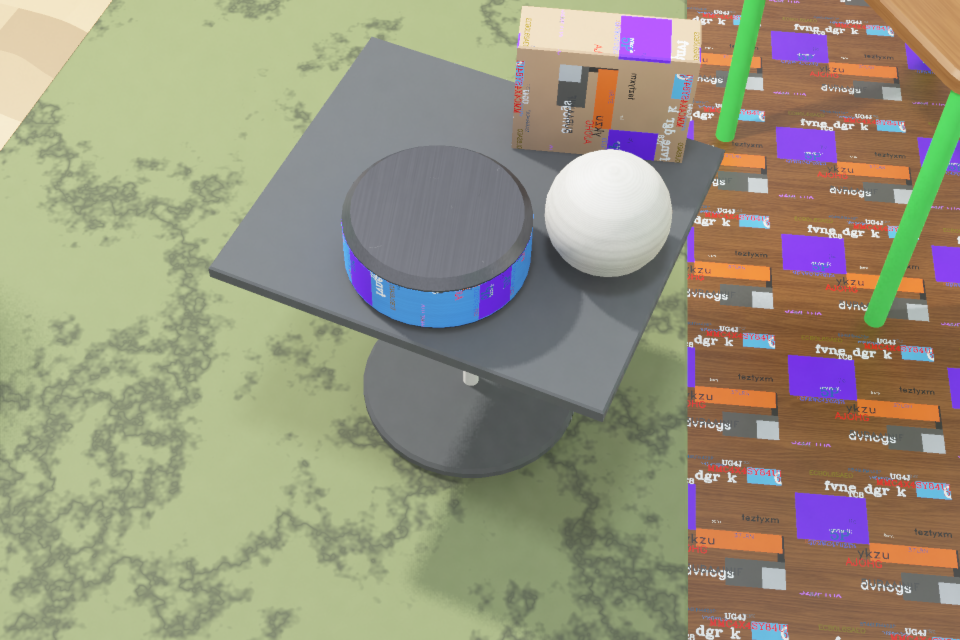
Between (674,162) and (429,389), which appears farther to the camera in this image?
(429,389)

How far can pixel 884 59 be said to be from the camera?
2314 mm

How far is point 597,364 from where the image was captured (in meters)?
0.647

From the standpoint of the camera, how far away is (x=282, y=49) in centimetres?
98.1

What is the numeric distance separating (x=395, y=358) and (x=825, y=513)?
112.9cm

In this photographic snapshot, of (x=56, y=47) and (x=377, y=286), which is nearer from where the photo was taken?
(x=377, y=286)

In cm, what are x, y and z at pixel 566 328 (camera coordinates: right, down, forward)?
(3.8, 0.4, 65.8)

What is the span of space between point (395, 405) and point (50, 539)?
0.192 m

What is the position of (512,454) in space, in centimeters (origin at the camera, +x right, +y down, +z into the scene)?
(1.7, 7.2, 78.8)

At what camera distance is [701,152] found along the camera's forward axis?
724 mm

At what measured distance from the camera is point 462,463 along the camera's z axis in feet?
2.573

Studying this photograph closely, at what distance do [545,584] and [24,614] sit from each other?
260mm

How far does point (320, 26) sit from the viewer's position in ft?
3.267

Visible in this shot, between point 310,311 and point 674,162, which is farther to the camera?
point 674,162

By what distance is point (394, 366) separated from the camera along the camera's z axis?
821 millimetres

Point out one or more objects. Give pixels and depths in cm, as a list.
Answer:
- box [605, 82]: 68.1 cm
- ball [608, 213]: 63.3 cm

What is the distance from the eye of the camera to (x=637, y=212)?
25.00 inches

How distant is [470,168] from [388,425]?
18.6 cm
